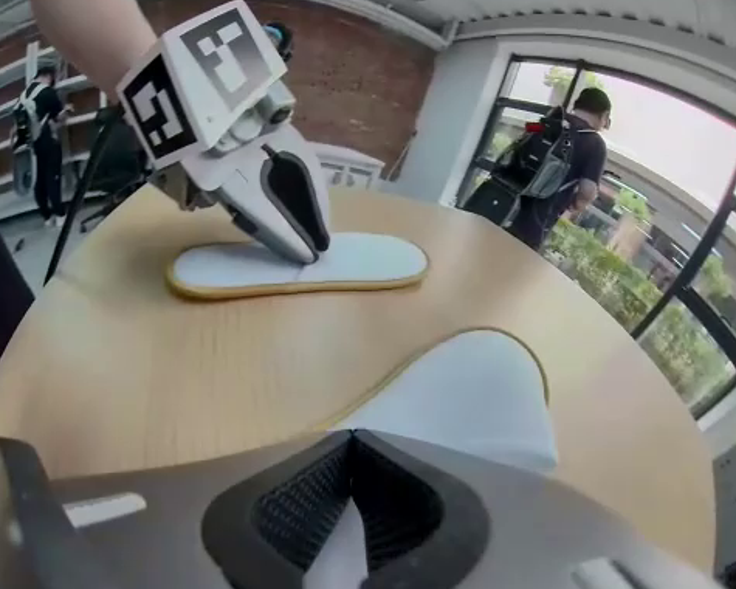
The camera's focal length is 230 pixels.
Looking through the camera, pixel x=355, y=143 is about 3008 millimetres away.
The vector from pixel x=443, y=391 to the thin sole located at x=476, y=392 has a length of 27 millimetres.
Relative to the camera, pixel x=416, y=403 sits at a depth of 139 millimetres.
The depth of the thin sole located at x=476, y=392 is 155 millimetres.
The z-distance from the camera to pixel x=368, y=154 is 3168 millimetres.
Given pixel x=553, y=284 and pixel x=443, y=391, the farther one from the lens is pixel x=553, y=284.
